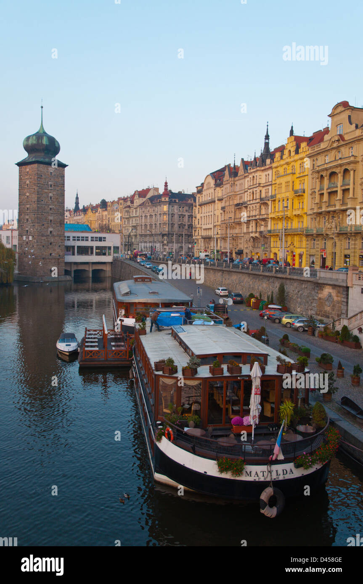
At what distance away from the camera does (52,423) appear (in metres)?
21.2

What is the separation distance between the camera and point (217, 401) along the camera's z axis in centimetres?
1508

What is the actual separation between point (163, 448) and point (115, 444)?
535 cm

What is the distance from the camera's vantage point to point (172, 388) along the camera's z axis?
15.2 meters

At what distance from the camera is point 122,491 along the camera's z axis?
1539 centimetres

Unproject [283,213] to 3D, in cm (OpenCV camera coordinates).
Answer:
(1309, -1005, 5931)

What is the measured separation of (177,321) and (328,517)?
1279cm

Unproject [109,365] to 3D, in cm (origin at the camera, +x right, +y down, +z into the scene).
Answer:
(-474, 484, 3038)

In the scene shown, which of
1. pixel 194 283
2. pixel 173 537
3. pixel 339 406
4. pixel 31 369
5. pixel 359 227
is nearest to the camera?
pixel 173 537

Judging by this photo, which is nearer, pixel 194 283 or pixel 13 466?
pixel 13 466

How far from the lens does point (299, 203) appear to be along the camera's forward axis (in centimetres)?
6359

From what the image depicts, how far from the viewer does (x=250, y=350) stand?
53.6ft

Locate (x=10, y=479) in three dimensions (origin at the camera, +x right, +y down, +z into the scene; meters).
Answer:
(-5.99, 6.58, 16.23)

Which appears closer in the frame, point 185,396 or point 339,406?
point 185,396

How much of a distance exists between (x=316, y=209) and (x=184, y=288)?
21637mm

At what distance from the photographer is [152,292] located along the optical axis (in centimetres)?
3488

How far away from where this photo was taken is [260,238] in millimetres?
78562

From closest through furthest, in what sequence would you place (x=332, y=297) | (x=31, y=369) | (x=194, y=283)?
(x=31, y=369), (x=332, y=297), (x=194, y=283)

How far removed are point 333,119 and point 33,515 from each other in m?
50.2

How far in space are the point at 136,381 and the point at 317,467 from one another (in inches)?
546

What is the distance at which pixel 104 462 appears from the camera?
1742 cm

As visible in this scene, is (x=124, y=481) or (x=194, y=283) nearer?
(x=124, y=481)

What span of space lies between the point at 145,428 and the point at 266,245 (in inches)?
2391
